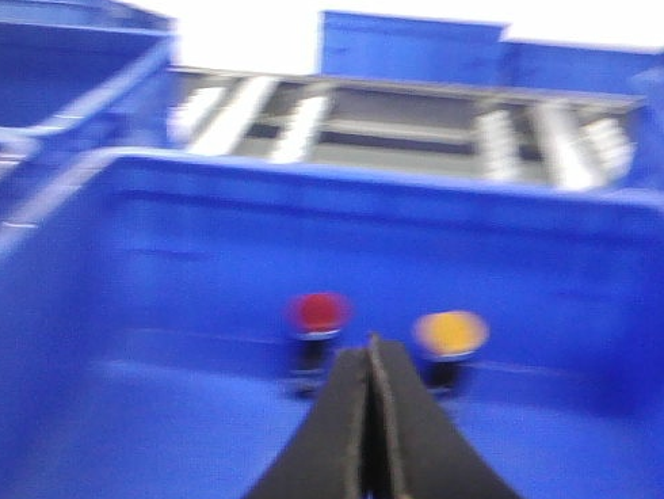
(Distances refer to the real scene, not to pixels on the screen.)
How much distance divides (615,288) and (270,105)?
33.00 inches

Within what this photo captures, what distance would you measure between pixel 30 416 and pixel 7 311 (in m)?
0.08

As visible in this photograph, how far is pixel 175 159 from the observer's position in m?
0.47

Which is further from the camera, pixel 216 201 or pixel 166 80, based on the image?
pixel 166 80

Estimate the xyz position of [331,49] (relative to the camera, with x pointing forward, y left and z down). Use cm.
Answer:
(121.2, 0.1, -36.9)

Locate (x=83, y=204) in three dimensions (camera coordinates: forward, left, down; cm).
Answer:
(44.5, 16.2, -3.0)

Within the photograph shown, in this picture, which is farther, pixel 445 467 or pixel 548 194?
pixel 548 194

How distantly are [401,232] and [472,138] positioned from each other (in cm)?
73.2

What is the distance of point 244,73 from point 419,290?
81.2cm

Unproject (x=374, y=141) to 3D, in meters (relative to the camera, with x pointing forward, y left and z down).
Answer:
(1.163, -0.075, -0.191)

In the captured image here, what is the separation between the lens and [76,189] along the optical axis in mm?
433

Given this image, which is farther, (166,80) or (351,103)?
(351,103)

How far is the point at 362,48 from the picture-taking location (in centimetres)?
120.0

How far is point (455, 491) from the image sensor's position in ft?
0.24

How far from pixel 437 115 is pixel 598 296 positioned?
2.448ft

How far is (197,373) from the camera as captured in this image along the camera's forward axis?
1.681 ft

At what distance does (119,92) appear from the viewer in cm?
58.5

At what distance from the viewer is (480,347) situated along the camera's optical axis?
514 millimetres

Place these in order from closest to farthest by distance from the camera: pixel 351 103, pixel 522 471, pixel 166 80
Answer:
1. pixel 522 471
2. pixel 166 80
3. pixel 351 103

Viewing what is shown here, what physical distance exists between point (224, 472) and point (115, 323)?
15.0cm

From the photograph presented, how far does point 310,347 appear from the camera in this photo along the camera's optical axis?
0.46 meters

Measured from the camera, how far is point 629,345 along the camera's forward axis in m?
0.48

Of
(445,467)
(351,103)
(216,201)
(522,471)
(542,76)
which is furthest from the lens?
(542,76)
